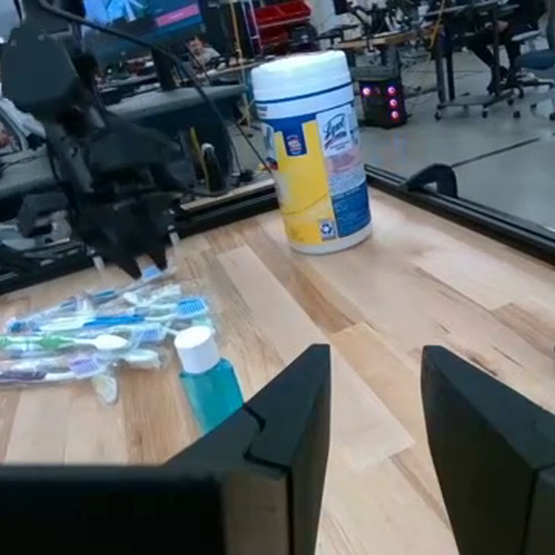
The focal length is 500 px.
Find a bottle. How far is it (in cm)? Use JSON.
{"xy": [210, 383], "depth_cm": 30.4}
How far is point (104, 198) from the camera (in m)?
0.49
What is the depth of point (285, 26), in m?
6.17
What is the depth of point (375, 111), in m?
5.03
